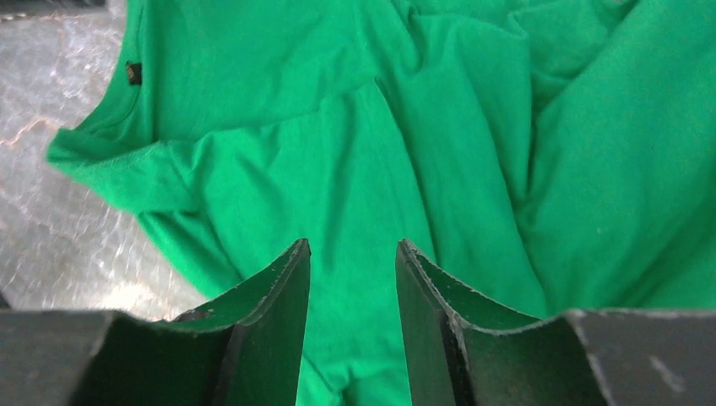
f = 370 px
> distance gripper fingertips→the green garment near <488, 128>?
10.4 centimeters
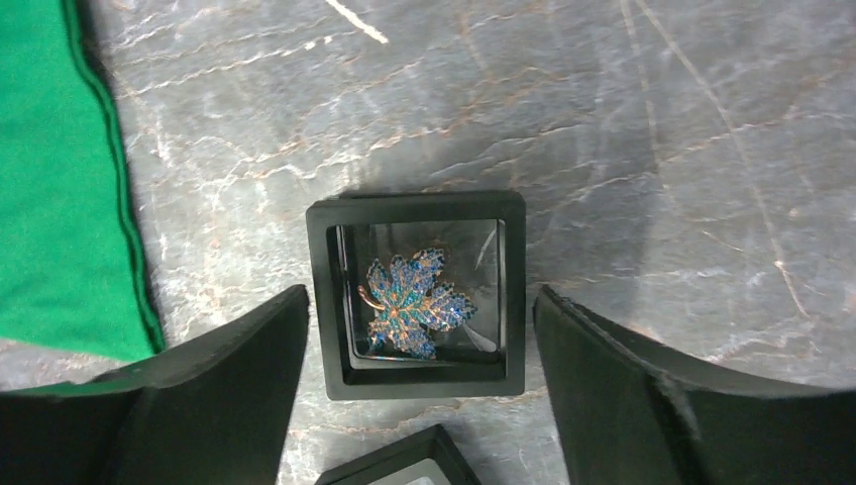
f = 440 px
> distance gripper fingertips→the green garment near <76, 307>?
17.1 centimeters
